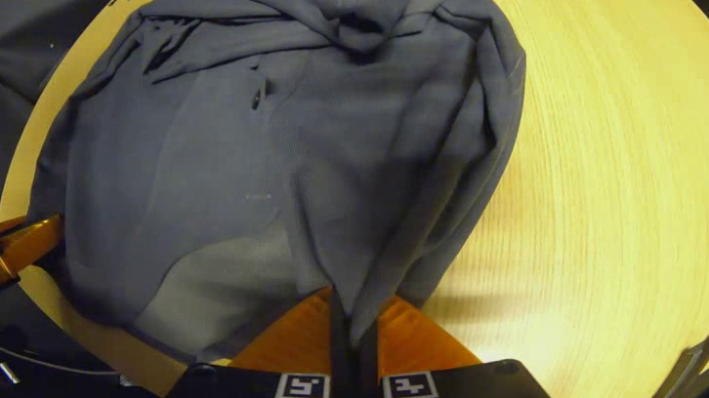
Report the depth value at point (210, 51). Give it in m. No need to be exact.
Close to 0.22 meters.
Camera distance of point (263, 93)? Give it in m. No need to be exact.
About 0.19 meters from the camera.
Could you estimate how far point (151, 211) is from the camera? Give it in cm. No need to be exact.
17 centimeters from the camera.
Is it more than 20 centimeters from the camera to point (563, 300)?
no
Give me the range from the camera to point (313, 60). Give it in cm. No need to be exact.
That's 20 centimeters.
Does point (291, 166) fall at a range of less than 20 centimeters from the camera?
yes
